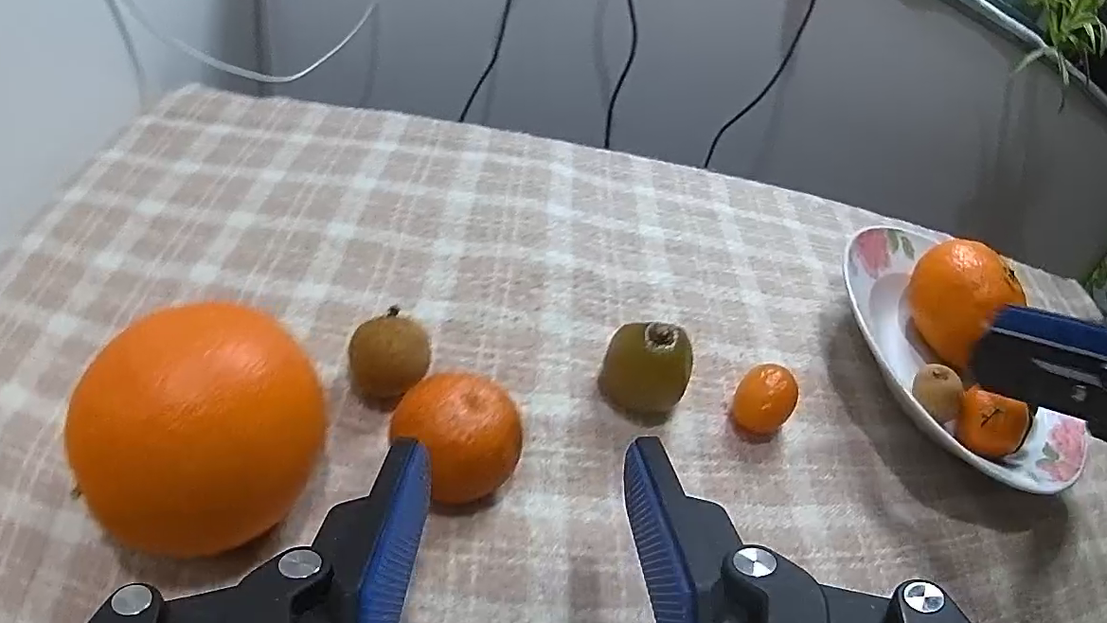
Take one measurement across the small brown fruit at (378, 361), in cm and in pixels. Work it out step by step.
True span ≈ 2.9 cm
Endpoints: (350, 376), (427, 335)
Apparent span = sqrt((427 - 350)^2 + (376 - 335)^2) = 87 px
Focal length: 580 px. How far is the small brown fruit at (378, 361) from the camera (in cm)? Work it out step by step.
Depth = focal length * true span / apparent span = 580 * 2.9 / 87 = 19.3 cm
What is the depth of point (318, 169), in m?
0.28
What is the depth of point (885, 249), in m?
0.28
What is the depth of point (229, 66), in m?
0.42
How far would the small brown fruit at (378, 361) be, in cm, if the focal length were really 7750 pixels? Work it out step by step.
Depth = focal length * true span / apparent span = 7750 * 2.9 / 87 = 258.3 cm
